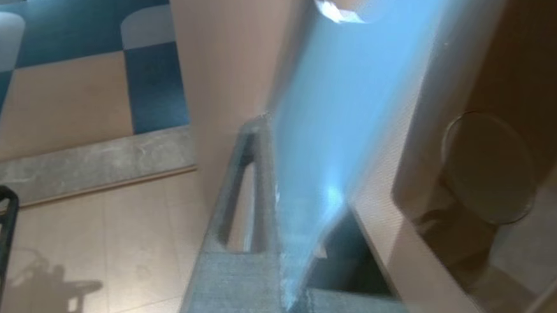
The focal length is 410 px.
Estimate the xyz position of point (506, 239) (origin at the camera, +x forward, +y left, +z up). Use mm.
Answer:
(147, -77, -28)

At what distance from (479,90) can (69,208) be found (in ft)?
4.439

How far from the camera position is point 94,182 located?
51.27 inches

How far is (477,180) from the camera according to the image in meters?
0.154

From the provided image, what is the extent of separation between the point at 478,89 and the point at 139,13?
93.77 inches

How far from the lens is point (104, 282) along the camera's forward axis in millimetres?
1053

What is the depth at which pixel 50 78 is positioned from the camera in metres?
1.799

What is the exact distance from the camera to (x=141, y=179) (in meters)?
1.307

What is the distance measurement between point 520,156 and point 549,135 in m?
0.013

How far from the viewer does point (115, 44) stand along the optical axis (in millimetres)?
1988

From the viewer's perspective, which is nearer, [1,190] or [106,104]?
[1,190]

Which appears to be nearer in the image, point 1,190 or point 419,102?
point 419,102

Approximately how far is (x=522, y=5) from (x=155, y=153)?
1353 millimetres

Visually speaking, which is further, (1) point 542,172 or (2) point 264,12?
(2) point 264,12

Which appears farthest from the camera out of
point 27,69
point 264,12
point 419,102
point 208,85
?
point 27,69

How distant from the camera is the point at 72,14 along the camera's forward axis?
2.333m

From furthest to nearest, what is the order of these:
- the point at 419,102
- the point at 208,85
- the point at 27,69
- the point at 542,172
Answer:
the point at 27,69 > the point at 208,85 > the point at 419,102 > the point at 542,172

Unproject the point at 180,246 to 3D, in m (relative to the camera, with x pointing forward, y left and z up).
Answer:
(1.112, 0.275, -0.250)

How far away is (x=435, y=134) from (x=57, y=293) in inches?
45.35

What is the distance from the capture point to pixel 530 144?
0.127 metres

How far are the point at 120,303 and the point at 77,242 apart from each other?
0.878 feet

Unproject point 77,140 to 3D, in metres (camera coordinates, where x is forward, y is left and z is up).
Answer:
(1.452, 0.750, 0.060)

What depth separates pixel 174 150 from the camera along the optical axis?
138.2cm
